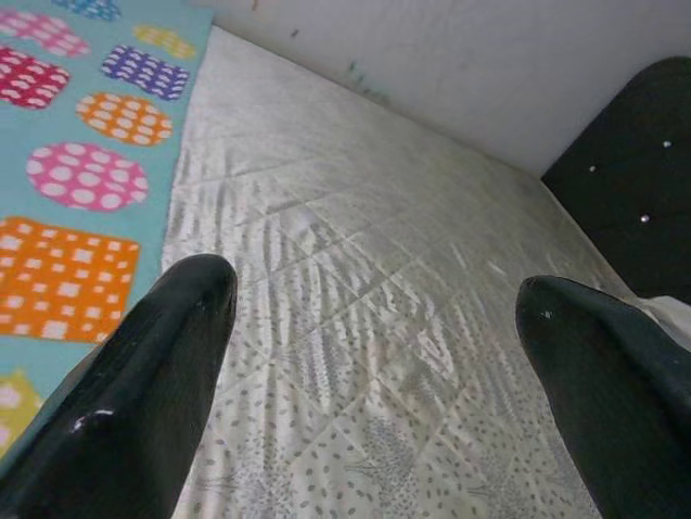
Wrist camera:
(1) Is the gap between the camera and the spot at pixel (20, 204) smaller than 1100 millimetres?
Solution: yes
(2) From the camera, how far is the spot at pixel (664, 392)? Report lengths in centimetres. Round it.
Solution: approx. 6 centimetres
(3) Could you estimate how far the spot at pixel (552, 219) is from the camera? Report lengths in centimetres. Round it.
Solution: approx. 132 centimetres
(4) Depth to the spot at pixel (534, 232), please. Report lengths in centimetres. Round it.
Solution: approx. 117 centimetres
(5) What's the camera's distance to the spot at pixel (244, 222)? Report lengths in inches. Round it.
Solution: approx. 24 inches
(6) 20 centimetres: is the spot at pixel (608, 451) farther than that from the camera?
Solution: no
